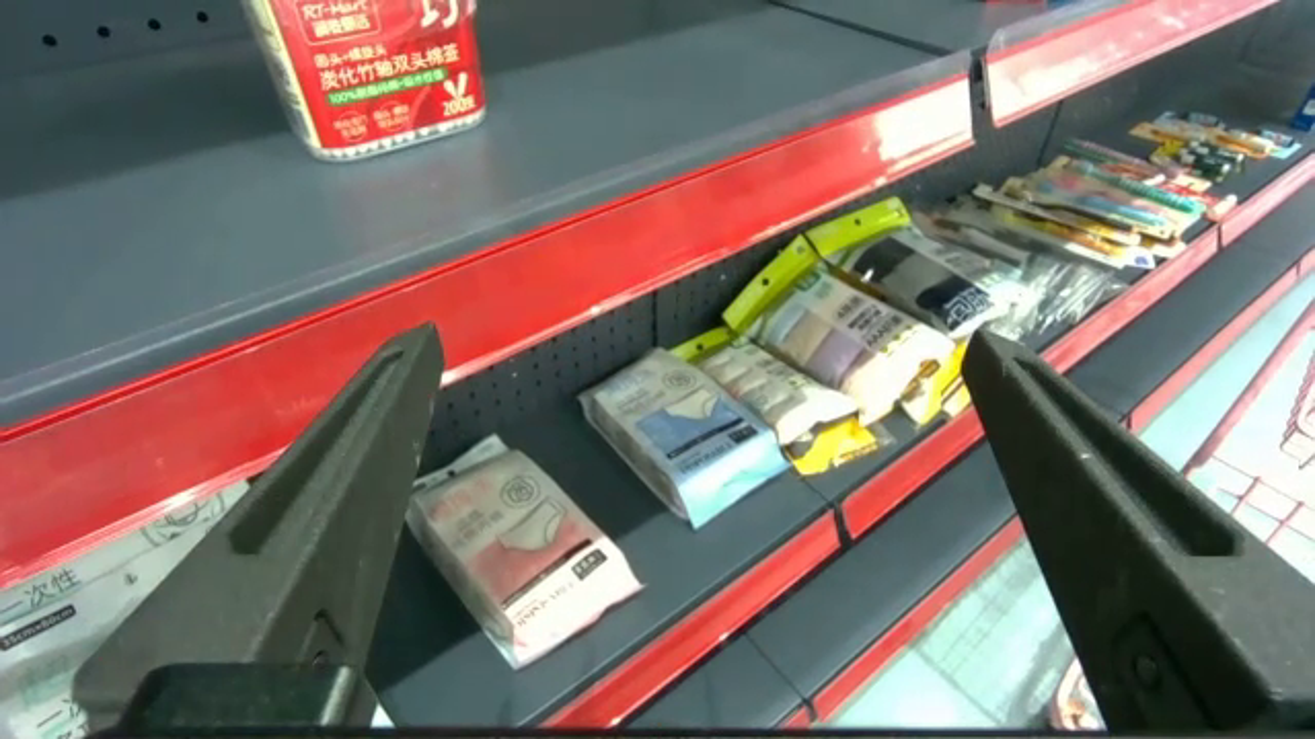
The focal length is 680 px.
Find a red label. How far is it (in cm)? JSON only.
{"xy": [381, 52], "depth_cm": 28.3}
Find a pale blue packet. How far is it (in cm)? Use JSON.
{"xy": [691, 440], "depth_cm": 68.1}
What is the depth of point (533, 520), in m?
0.630
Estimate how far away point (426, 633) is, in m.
0.604
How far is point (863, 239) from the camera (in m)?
0.852
